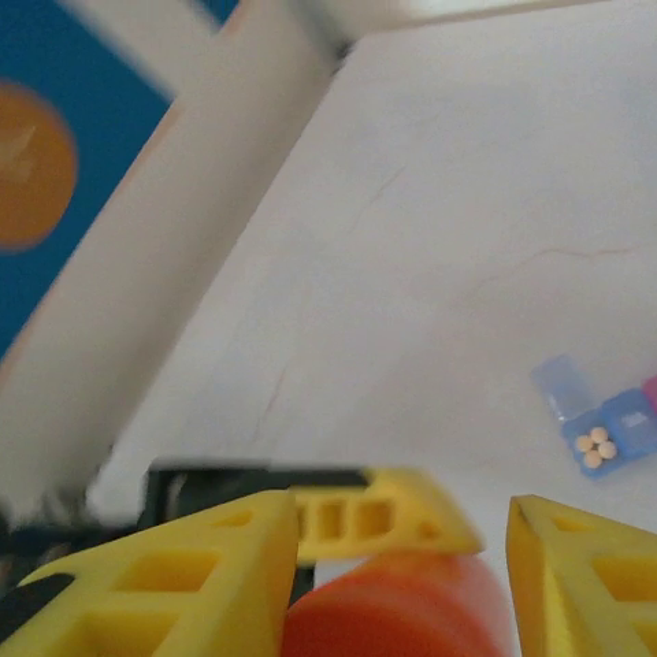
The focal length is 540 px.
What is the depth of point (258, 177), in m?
0.778
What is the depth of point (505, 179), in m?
0.504
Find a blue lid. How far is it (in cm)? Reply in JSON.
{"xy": [559, 379], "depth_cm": 39.4}
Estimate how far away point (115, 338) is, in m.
0.671
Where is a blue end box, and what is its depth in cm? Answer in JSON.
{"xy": [635, 427], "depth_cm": 33.1}
